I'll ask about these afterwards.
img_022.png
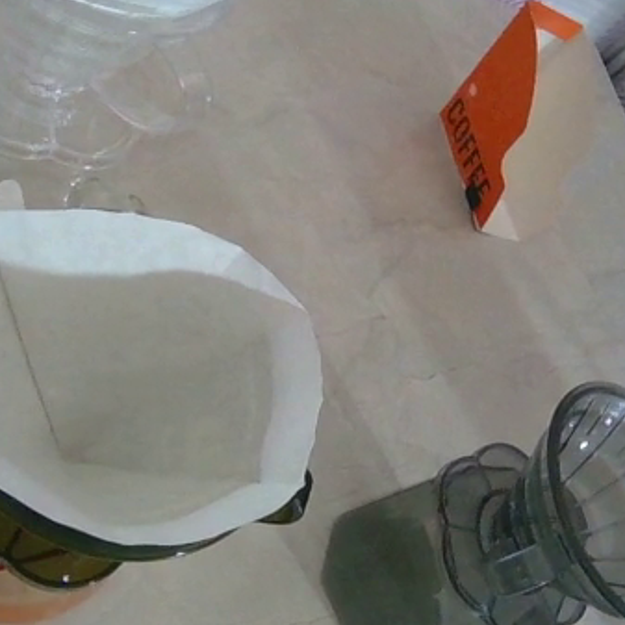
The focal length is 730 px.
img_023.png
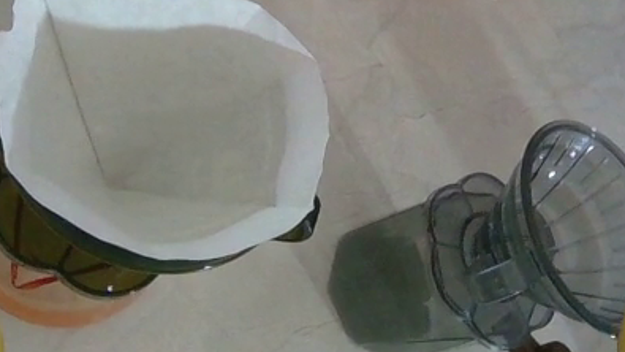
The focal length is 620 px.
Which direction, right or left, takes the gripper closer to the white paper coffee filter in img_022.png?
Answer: left
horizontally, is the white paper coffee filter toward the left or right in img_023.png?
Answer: left
